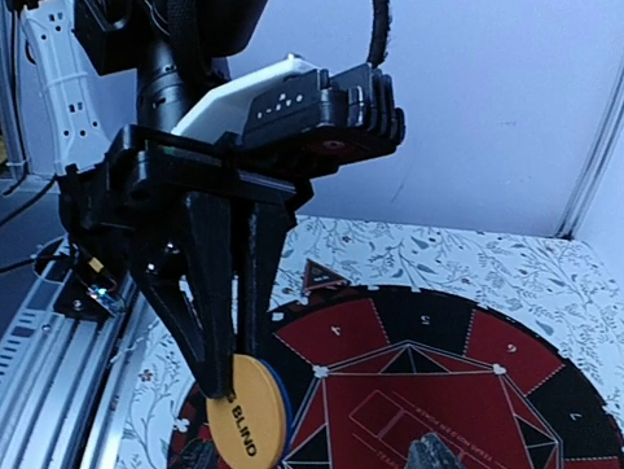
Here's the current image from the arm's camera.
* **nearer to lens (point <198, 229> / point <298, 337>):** point <198, 229>
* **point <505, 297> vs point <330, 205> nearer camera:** point <505, 297>
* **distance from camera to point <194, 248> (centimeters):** 16.3
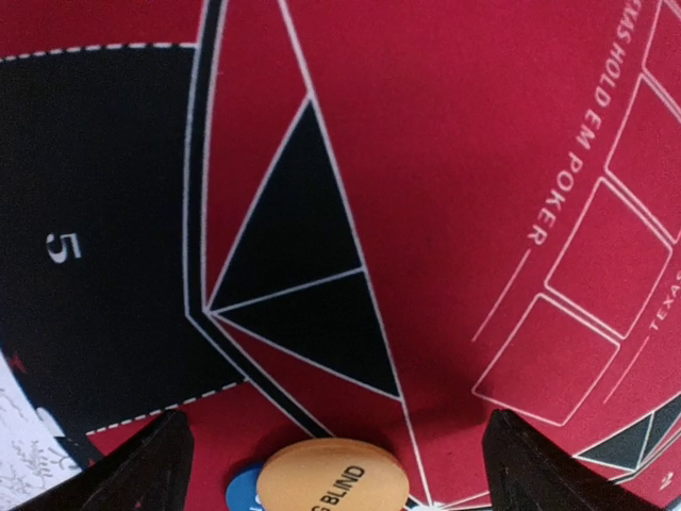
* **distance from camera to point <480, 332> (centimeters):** 9.1
